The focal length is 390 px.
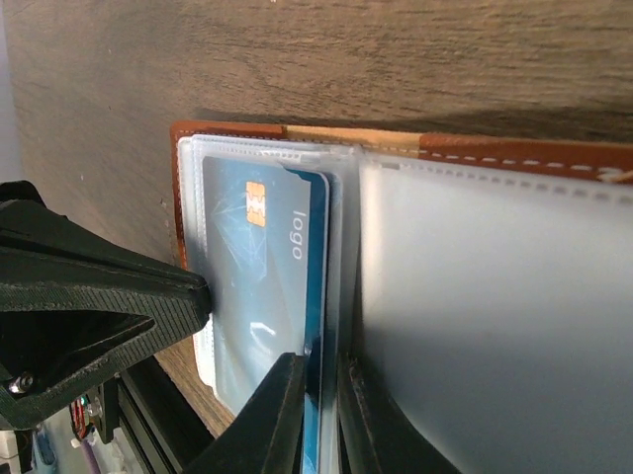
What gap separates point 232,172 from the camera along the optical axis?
0.110 metres

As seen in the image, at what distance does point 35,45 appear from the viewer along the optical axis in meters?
0.320

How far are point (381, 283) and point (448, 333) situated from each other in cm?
1.7

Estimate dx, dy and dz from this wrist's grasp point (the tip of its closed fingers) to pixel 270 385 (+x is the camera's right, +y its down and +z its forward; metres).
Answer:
(-0.010, -0.006, -0.022)

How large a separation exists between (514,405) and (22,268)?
0.130 m

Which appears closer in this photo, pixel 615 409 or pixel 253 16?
pixel 615 409

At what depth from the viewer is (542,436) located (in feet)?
0.220

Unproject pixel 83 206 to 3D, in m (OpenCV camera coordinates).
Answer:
(-0.167, -0.022, 0.277)

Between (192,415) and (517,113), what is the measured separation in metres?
0.209

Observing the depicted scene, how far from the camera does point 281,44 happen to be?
102 mm

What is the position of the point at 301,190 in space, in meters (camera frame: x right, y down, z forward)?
(-0.003, -0.011, 0.091)

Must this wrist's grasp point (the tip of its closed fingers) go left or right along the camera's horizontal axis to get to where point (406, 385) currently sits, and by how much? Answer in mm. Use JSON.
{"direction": "right", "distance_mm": 19}

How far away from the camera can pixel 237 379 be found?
12.5 centimetres

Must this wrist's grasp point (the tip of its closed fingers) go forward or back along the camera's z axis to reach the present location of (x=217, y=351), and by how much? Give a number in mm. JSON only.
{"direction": "forward", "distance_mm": 38}

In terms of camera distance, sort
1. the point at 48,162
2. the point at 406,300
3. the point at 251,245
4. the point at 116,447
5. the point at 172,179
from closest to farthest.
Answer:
the point at 406,300 < the point at 251,245 < the point at 172,179 < the point at 116,447 < the point at 48,162

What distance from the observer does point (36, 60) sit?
328 mm

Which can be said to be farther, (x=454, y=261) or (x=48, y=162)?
(x=48, y=162)

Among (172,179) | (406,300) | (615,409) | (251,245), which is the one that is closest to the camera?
(615,409)

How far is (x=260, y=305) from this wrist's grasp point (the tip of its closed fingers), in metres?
0.027

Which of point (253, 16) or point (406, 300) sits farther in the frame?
point (253, 16)

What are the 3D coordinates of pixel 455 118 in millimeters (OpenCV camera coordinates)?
(26, -22, 71)

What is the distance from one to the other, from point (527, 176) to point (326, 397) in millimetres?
69

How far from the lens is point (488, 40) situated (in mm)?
65

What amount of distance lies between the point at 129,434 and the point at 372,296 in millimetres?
262

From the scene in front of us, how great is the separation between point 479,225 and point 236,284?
2.90 inches

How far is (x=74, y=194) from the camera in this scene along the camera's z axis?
0.292 m

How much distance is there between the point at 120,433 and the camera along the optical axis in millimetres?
280
